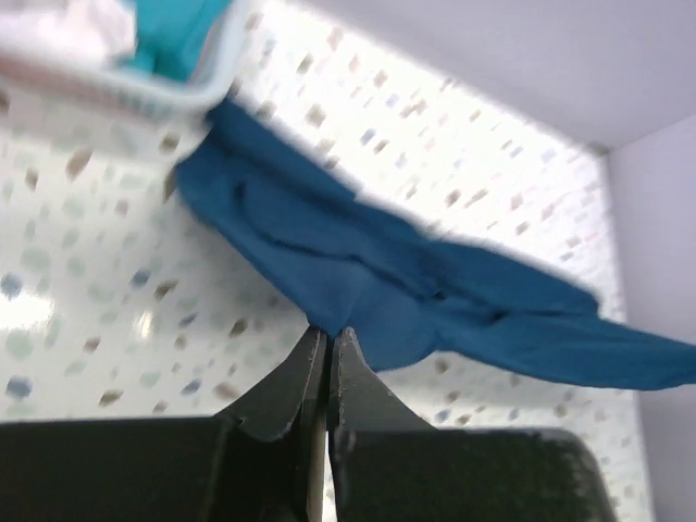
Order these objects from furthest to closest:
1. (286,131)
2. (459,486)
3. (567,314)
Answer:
1. (567,314)
2. (286,131)
3. (459,486)

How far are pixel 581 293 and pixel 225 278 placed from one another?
0.451 meters

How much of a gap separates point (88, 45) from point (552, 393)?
65.1 centimetres

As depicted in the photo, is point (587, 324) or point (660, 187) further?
point (660, 187)

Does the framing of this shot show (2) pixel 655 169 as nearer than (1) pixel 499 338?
No

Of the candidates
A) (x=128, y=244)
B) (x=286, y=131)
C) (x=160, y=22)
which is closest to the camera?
(x=160, y=22)

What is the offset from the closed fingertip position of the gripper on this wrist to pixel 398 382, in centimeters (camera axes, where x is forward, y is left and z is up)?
(32.2, -5.6, -10.6)

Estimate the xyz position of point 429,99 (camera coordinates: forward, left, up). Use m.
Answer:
(0.611, -0.107, 0.239)

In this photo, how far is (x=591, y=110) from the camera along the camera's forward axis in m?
0.748

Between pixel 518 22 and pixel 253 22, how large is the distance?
14.10 inches

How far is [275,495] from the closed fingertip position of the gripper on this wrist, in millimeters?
94

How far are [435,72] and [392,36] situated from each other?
8.5cm

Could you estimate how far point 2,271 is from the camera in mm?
316

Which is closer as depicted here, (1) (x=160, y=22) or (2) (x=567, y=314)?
(1) (x=160, y=22)

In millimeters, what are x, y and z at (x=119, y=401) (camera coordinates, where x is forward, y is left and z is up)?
(334, 188, -109)

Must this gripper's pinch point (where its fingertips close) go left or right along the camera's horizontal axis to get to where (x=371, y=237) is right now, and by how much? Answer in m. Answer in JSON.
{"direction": "right", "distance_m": 0.026}

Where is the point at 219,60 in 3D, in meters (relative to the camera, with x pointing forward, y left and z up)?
(0.338, 0.109, 0.164)

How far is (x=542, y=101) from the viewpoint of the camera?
0.729 meters

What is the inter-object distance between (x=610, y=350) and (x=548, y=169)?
0.366m

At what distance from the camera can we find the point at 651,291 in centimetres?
75.0

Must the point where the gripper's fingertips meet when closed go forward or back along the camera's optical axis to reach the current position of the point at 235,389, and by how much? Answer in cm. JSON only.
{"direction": "forward", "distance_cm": 23.3}

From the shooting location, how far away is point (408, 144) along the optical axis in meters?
0.568

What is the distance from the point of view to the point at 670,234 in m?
0.744

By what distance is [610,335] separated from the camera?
0.487m

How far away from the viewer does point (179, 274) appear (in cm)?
38.0

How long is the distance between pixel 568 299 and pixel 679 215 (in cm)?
38.0

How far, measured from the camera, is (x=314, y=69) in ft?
1.697
